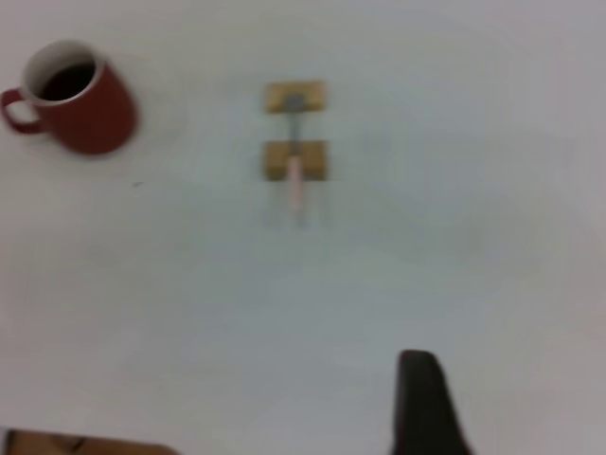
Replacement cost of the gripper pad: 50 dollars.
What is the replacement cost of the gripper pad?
50 dollars
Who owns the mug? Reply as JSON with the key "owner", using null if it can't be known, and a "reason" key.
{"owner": null, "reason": "The photo can't show who owns the mug."}
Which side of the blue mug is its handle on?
The mug is red, not blue, and its handle is on the left.
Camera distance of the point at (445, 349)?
Roughly 19.1 inches.
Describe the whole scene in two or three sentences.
A pale tabletop holds a dark red mug near the upper left and two tan blocks with a thin tool lying across them. The tool has a grey end and a pinkish handle. A black gripper part reaches in from the bottom edge, and something brown shows at the lower left.
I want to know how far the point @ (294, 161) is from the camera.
Roughly 21.4 inches.
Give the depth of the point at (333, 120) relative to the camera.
Roughly 23.4 inches.
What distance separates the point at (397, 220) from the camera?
Roughly 21.3 inches.
